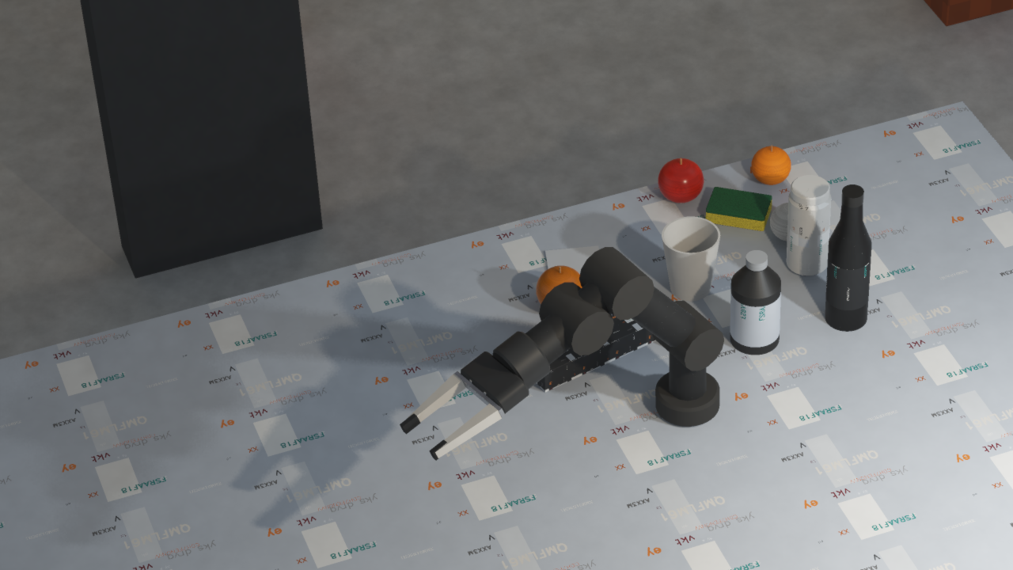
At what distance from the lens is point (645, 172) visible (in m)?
5.446

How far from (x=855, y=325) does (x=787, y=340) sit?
0.100 m

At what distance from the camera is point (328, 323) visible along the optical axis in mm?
3996

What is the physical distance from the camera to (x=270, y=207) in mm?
5270

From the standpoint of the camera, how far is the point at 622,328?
3.910 m

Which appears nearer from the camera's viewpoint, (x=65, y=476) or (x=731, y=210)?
(x=65, y=476)

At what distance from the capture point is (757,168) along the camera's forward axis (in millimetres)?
4167

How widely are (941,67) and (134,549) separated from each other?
2.547m

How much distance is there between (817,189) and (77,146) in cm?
209.1

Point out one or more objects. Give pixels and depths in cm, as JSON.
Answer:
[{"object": "sponge", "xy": [738, 208], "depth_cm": 411.5}, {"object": "jar", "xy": [808, 225], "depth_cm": 396.4}]

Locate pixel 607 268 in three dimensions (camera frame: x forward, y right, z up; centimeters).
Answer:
(357.9, 13.0, 2.1)

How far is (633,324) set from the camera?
3914mm

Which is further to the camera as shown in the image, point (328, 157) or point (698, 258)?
point (328, 157)

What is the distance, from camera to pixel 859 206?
12.508 feet

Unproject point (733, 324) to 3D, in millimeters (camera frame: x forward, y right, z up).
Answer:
(3901, 317, -56)

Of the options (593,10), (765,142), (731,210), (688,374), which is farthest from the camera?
(593,10)

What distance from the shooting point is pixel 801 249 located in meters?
3.997

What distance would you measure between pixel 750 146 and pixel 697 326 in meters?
1.826
